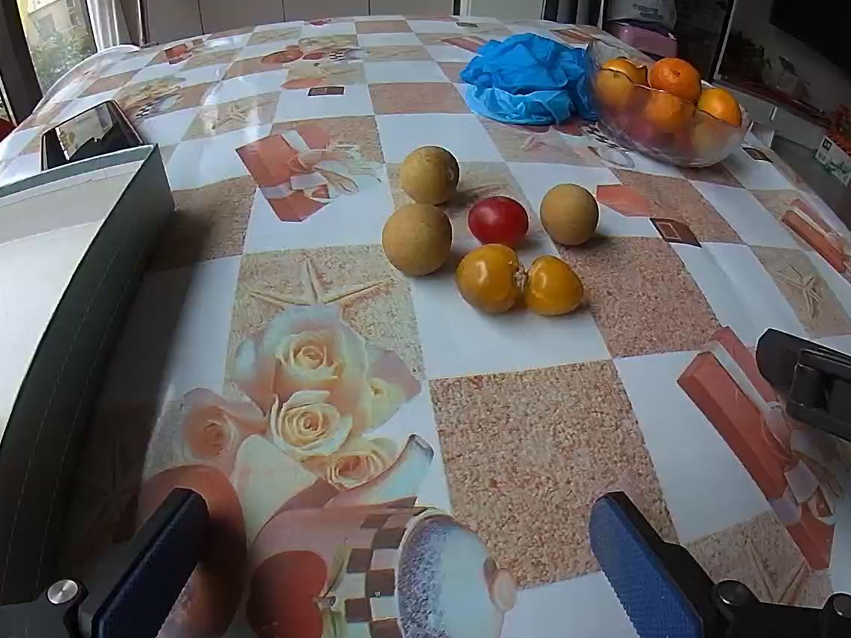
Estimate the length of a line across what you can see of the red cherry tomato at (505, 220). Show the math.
Physical span ≈ 2.3 cm
Edge pixels: (468, 216), (528, 224)
Span in the image = √((528 − 468)² + (224 − 216)²) = 61 px
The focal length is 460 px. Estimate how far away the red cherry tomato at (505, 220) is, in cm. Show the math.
Distance = focal length × physical span ÷ span in the image = 460 × 2.3 ÷ 61 = 17.3 cm
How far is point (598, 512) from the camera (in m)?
0.104
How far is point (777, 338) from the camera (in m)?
0.130
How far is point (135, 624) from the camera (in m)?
0.066
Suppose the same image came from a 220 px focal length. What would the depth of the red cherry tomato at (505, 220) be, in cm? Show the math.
Distance = focal length × physical span ÷ span in the image = 220 × 2.3 ÷ 61 = 8.3 cm
